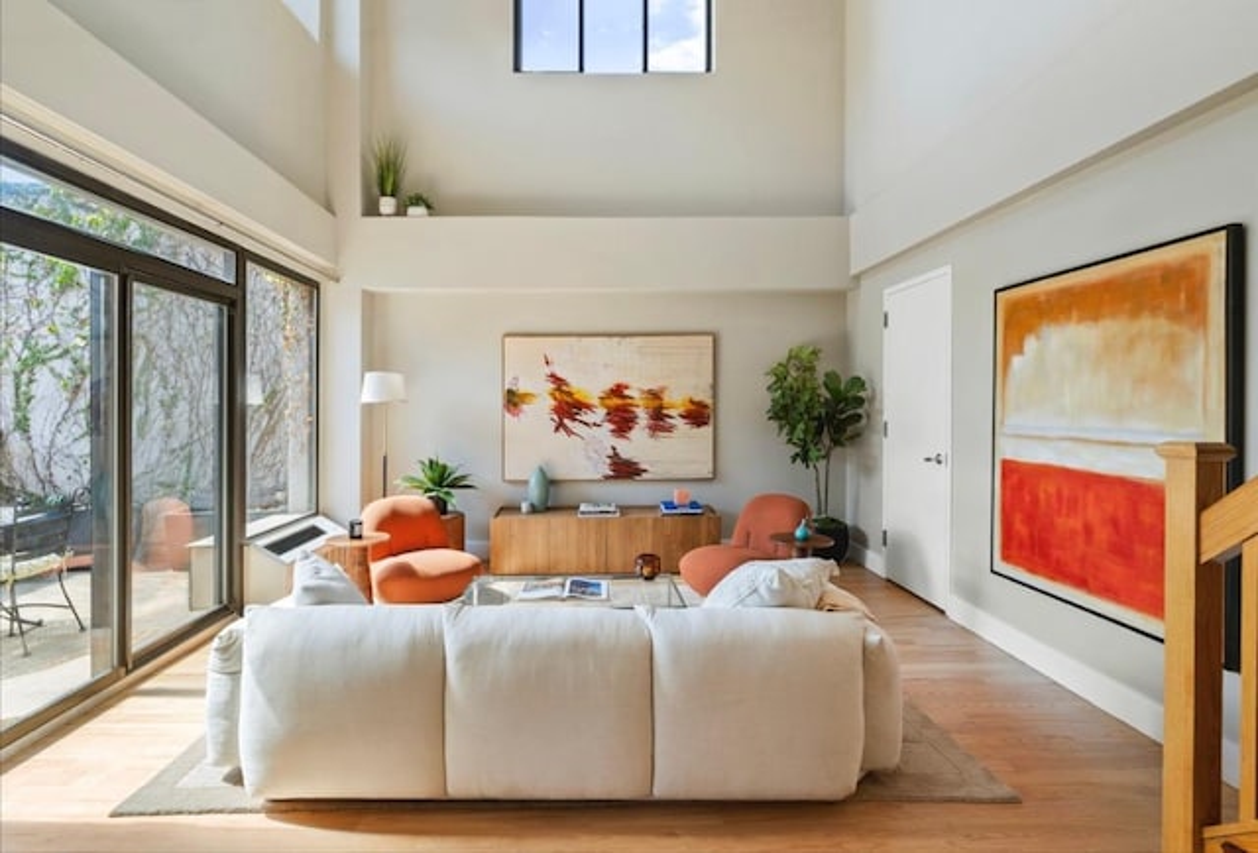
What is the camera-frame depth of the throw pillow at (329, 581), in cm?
276.9
